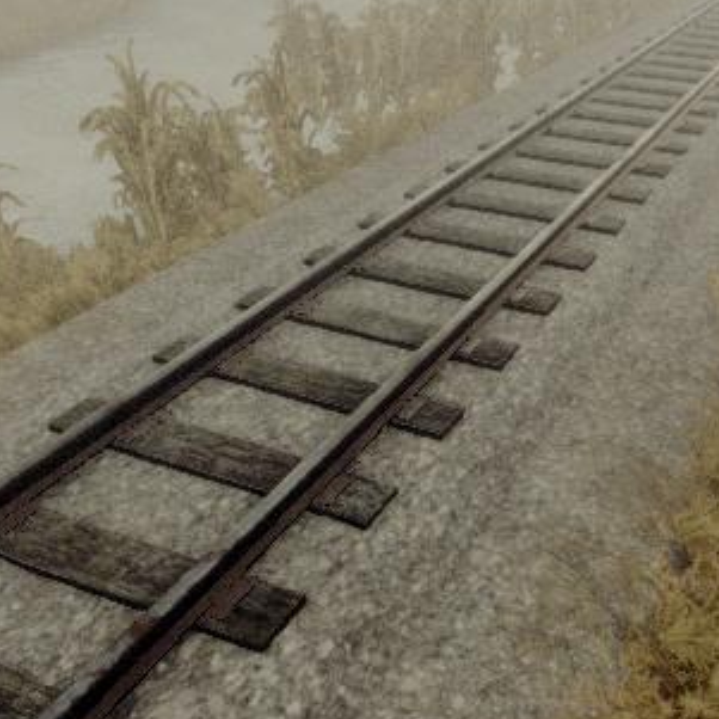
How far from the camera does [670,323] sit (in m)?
6.67

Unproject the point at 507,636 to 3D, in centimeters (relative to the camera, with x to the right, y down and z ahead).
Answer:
(79, 149, 388)

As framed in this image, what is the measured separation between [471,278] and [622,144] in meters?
4.65

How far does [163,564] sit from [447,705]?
70.6 inches

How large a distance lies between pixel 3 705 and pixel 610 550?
325cm

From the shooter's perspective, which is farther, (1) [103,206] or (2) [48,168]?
(2) [48,168]

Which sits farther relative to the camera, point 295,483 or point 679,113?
point 679,113

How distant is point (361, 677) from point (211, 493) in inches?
67.6

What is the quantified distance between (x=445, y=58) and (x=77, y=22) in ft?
36.6

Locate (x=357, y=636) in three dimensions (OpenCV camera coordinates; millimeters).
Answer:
(-18, 1450, 3895)

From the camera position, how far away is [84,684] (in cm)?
353

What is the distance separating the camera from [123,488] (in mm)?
5139

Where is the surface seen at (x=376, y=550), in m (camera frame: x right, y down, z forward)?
(0.10, 1.11, 4.37)

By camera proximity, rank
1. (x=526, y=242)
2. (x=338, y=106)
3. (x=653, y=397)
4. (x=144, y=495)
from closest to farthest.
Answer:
(x=144, y=495)
(x=653, y=397)
(x=526, y=242)
(x=338, y=106)

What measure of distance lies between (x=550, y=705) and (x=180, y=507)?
8.44ft

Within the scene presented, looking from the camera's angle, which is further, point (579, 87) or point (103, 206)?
point (579, 87)

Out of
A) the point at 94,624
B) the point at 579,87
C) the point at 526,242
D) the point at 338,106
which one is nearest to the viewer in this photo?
the point at 94,624

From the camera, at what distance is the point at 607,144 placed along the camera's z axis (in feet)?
35.0

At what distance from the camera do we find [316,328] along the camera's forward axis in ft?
22.2

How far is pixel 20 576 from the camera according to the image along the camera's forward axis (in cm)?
454

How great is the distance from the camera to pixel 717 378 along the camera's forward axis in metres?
5.96

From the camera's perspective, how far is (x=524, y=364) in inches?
236

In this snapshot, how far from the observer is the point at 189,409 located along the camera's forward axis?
5864 mm
